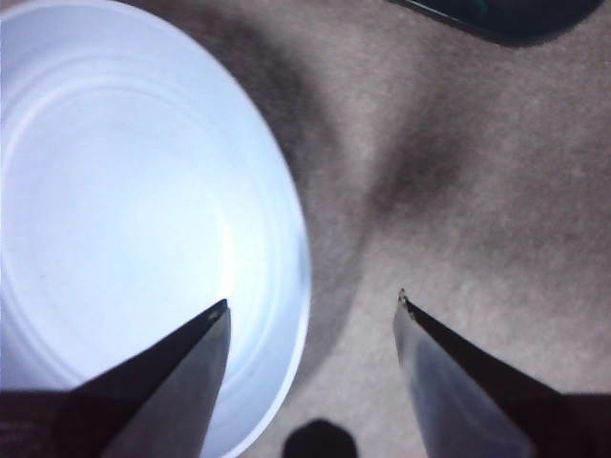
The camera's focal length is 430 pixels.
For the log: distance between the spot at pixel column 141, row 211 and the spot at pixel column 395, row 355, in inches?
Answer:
4.9 in
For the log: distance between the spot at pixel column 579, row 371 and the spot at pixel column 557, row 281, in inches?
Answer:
1.3 in
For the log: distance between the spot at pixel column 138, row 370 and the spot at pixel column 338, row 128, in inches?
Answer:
4.3 in
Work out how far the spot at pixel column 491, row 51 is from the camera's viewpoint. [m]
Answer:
0.141 m
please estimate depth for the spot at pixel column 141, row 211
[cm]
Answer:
19.3 cm
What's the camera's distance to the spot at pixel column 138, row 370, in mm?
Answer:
87 mm
